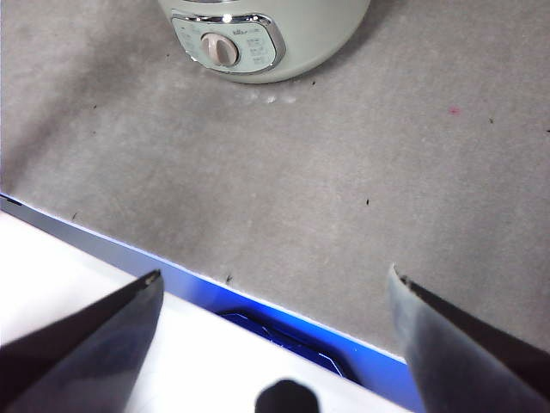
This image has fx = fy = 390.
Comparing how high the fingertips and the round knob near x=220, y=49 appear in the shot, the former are lower.
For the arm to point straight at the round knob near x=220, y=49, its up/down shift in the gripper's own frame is 8 cm up.
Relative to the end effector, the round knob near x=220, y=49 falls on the left.
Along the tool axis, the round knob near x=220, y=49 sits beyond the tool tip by 31 cm.
